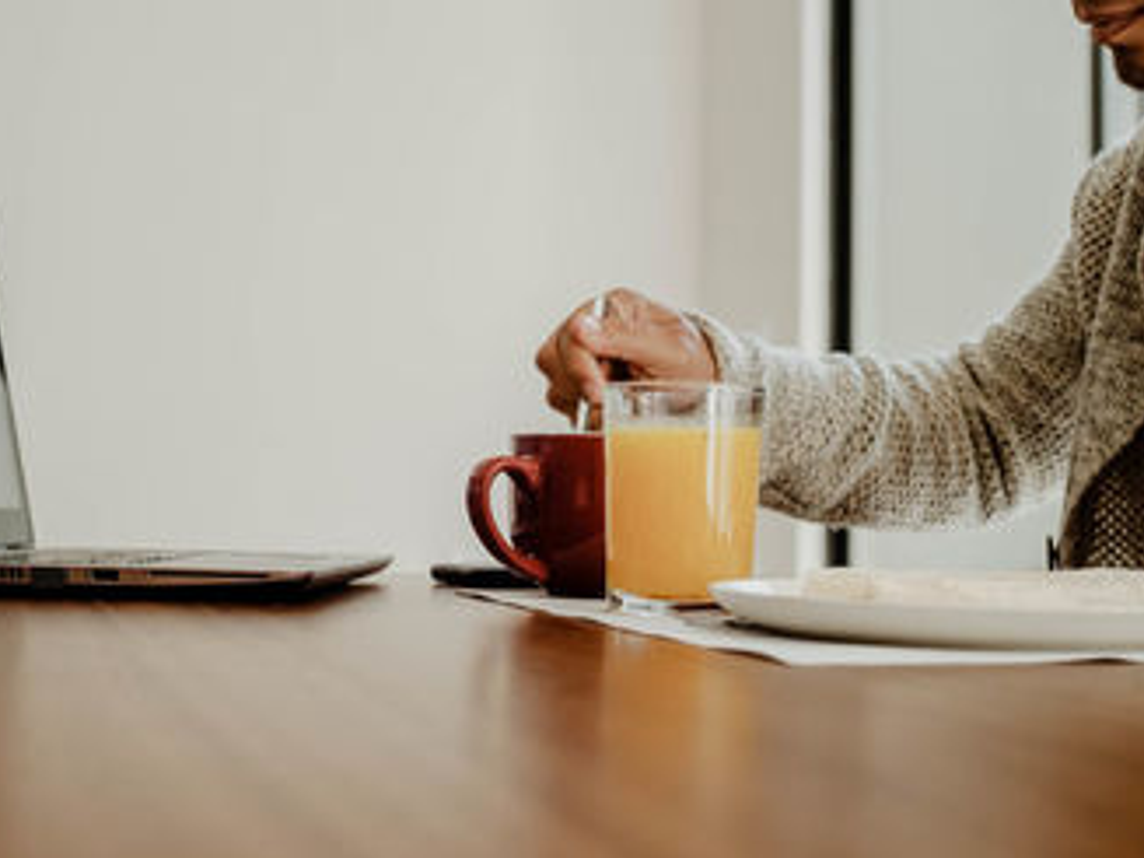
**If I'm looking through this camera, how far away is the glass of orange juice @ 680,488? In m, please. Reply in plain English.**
The glass of orange juice @ 680,488 appears at a camera distance of 0.812m.

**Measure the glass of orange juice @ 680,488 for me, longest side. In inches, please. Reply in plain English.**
The real-world length of the glass of orange juice @ 680,488 comes to approximately 4.0in.

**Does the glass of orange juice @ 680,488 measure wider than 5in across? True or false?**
false

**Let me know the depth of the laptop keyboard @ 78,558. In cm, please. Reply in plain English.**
Seen from the camera, the laptop keyboard @ 78,558 lies at a depth of 95.0cm.

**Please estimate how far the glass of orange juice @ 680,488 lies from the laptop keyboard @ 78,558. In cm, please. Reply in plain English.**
The segment joining the glass of orange juice @ 680,488 and the laptop keyboard @ 78,558 has a length of 33.2cm.

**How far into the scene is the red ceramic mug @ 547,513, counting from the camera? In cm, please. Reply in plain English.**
The depth of the red ceramic mug @ 547,513 is 88.2cm.

